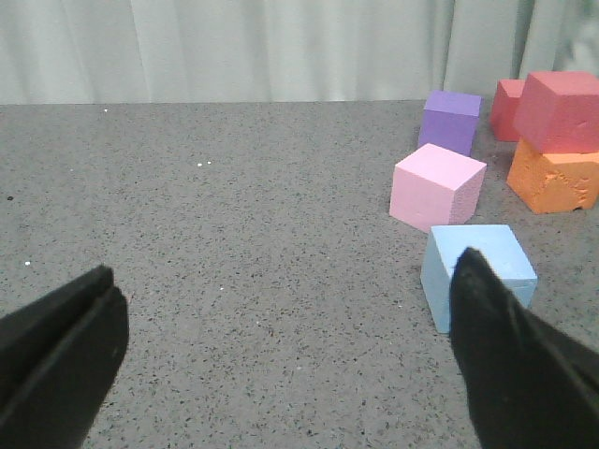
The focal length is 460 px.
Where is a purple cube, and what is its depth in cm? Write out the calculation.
Pixel: (450, 117)
Opposite edges: (423, 117), (475, 126)
Apparent span = sqrt((475 - 423)^2 + (126 - 117)^2) = 53 px
Actual span: about 5.9 cm
Depth = focal length * actual span / apparent span = 460 * 5.9 / 53 = 51.2 cm
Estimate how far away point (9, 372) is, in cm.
6.4
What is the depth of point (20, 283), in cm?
39.6
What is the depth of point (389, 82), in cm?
69.3
